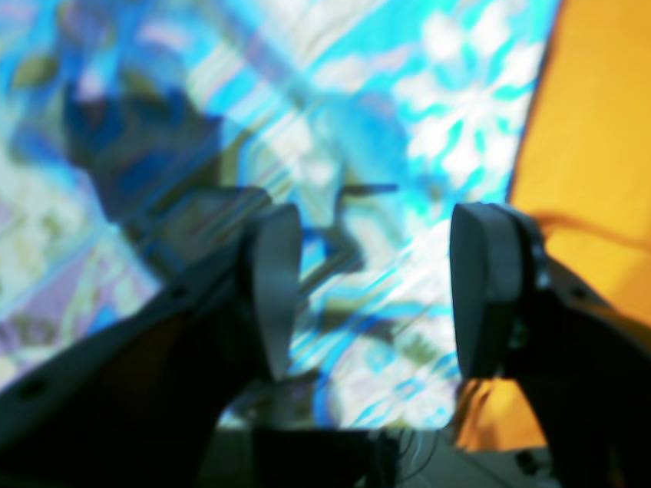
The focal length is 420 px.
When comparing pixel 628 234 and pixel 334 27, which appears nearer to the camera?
pixel 334 27

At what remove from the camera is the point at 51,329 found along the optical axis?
0.17m

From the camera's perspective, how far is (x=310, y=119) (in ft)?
0.49

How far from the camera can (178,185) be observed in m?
0.15

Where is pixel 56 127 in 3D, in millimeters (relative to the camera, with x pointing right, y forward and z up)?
(-83, 146, 36)

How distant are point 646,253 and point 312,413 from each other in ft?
0.55

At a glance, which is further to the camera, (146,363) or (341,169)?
(341,169)

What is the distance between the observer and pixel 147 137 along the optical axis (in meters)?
0.15

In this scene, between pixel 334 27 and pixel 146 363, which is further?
pixel 334 27

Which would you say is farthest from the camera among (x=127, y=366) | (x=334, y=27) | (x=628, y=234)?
(x=628, y=234)

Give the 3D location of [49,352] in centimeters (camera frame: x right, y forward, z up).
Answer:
(-10.1, 17.0, -4.1)

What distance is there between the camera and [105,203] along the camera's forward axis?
0.15 meters

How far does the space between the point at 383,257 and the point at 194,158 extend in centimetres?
7.7

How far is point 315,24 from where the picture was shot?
139 mm

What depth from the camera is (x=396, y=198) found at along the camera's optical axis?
0.521ft

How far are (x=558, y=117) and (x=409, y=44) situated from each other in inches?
2.51

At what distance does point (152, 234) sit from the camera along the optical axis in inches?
6.26

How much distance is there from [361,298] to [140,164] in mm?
93

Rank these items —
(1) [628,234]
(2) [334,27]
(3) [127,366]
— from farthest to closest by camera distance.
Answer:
(1) [628,234] > (2) [334,27] > (3) [127,366]

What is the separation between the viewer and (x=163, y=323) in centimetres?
7.8

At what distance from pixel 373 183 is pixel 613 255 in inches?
4.49

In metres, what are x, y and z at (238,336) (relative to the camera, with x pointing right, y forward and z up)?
(-0.018, 0.093, -0.020)
